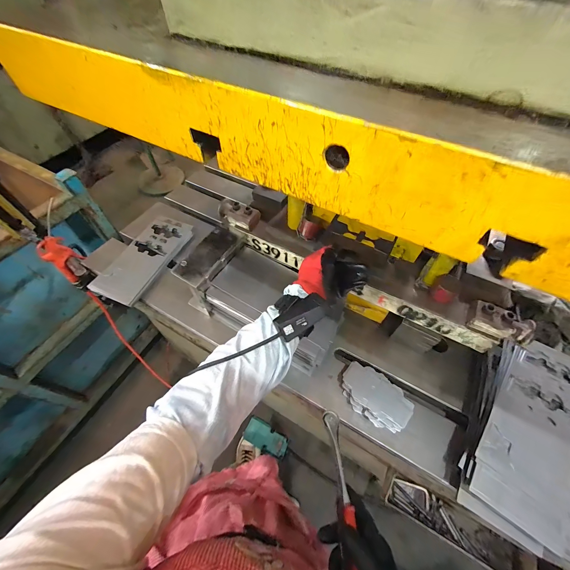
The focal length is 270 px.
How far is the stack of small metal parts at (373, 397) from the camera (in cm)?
50.7
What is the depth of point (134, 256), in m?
0.688
